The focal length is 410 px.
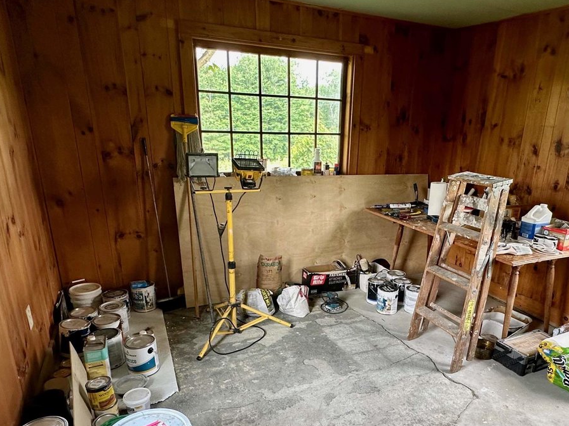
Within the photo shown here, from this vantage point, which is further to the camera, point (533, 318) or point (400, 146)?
point (400, 146)

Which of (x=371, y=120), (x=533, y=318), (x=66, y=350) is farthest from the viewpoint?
(x=371, y=120)

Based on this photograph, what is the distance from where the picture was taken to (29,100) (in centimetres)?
314

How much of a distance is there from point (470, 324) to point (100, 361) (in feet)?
7.37

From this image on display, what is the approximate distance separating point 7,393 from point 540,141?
382cm

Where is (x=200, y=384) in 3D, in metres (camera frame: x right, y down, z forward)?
(-0.49, 1.04, 2.43)

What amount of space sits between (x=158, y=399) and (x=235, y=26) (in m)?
2.72

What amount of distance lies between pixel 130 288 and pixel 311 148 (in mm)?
1963

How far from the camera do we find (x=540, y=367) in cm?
242

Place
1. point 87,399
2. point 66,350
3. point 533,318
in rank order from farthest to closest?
point 533,318 → point 66,350 → point 87,399

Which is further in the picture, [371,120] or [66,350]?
[371,120]

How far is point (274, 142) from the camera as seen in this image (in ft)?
12.4

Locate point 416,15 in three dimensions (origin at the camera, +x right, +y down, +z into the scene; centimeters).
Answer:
(118, -168, 374)

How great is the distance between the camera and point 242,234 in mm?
3570

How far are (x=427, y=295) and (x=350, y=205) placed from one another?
1.25 m

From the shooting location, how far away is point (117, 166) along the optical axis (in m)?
3.35

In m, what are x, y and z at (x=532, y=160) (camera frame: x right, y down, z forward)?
(2.11, -0.43, 3.34)

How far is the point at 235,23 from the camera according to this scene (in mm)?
3473

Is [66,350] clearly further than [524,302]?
No

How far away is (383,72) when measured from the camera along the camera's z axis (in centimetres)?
397

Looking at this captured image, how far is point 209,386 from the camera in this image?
2.41 metres

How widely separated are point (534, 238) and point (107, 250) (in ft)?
10.7

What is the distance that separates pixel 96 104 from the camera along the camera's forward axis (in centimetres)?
326
